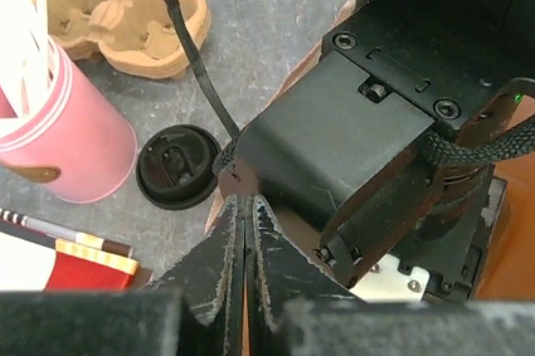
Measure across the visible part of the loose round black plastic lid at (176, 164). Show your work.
Physical size ≈ 8.5 cm
Edge pixels: (172, 210), (181, 125)
Size in pixels = sqrt((181 - 172)^2 + (210 - 125)^2) = 85 px
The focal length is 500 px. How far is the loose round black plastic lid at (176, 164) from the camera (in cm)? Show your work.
Depth = focal length * physical size / size in pixels = 500 * 8.5 / 85 = 50.0 cm
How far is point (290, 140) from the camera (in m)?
0.135
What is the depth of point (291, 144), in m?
0.135
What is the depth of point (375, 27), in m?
0.154
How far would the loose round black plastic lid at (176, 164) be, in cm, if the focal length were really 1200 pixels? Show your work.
Depth = focal length * physical size / size in pixels = 1200 * 8.5 / 85 = 120.0 cm
